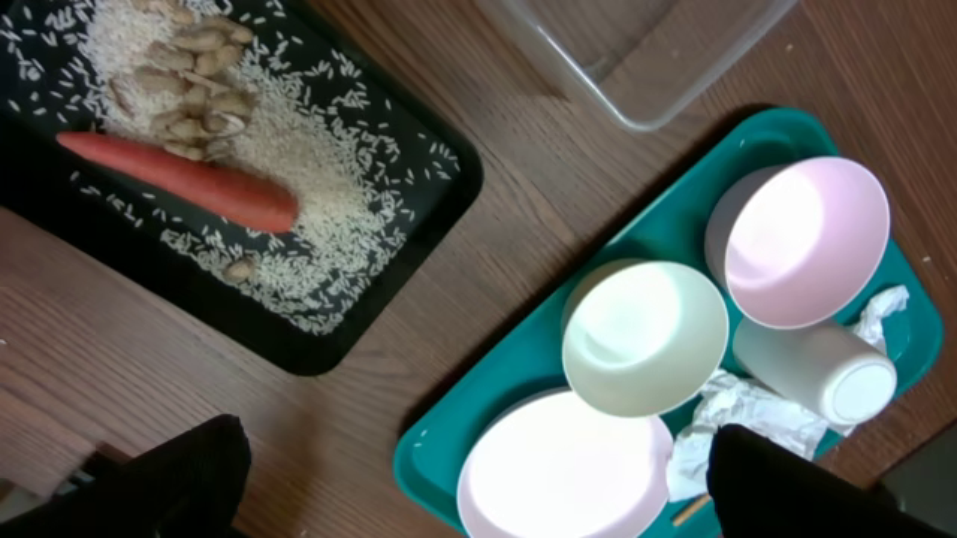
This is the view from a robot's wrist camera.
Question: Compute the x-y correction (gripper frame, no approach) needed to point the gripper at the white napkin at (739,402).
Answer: 203 mm right / 188 mm down

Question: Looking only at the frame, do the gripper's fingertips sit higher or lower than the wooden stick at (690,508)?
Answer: higher

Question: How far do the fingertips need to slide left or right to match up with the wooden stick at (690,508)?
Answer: 196 mm right

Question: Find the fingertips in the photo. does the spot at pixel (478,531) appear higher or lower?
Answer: lower

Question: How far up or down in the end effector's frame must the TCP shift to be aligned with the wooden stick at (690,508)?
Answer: 328 mm down

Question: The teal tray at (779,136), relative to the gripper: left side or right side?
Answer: right

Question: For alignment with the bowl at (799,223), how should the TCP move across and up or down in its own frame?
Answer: 237 mm right / 54 mm down

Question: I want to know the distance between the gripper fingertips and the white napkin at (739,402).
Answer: 357 mm

